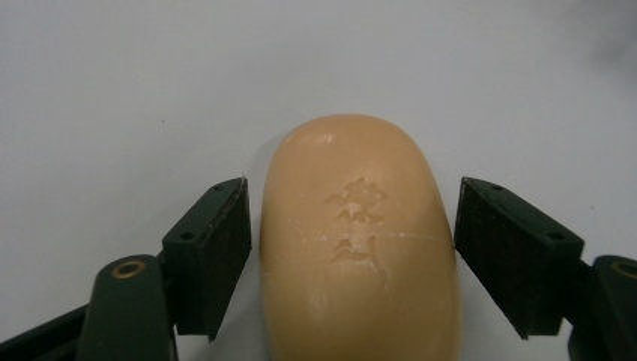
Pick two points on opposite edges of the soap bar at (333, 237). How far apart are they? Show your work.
Real span ≈ 4.9 cm
Opposite edges: (260, 237), (449, 237)
Span in the image = 449 − 260 = 189 px
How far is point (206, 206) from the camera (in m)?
0.078
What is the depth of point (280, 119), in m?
0.136
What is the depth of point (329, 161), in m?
0.086
